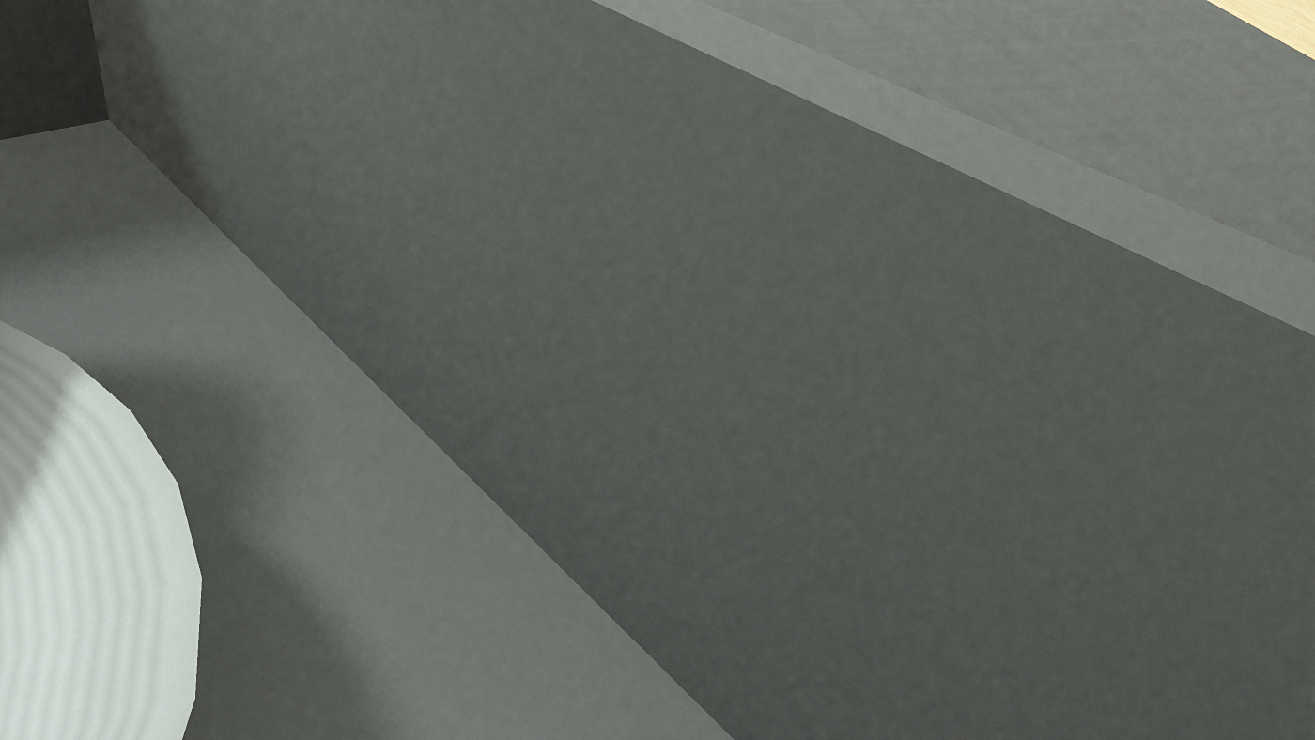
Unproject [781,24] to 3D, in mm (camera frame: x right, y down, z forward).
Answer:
(32, -88, 388)

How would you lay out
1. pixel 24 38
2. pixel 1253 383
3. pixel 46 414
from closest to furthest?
pixel 1253 383 → pixel 46 414 → pixel 24 38

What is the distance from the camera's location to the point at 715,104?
0.432ft

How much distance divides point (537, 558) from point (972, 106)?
192 mm

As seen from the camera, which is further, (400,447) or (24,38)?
(24,38)

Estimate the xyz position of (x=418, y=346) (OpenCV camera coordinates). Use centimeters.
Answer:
(-3.2, -0.3, 20.4)

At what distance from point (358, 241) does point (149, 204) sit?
3.26 inches

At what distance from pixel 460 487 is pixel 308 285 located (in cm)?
5.4

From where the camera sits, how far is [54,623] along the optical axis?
0.497 feet

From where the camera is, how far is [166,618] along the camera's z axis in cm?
14.7

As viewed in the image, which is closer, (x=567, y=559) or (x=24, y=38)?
(x=567, y=559)

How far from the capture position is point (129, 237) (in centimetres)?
26.4

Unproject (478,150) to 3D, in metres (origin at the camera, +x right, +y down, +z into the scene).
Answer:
(-0.020, -0.025, 0.173)

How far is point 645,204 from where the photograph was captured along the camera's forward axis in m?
0.15

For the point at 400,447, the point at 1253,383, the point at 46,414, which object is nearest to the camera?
the point at 1253,383

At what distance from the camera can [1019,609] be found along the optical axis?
11.6 cm

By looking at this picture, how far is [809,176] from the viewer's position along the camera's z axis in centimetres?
12.3

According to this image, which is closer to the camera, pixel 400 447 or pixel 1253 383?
pixel 1253 383

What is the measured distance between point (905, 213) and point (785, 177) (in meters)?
0.01

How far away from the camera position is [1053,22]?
395mm

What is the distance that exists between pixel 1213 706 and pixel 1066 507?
1.7cm

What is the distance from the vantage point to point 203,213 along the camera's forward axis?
27.4cm

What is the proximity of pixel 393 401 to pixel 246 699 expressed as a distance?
0.206 ft
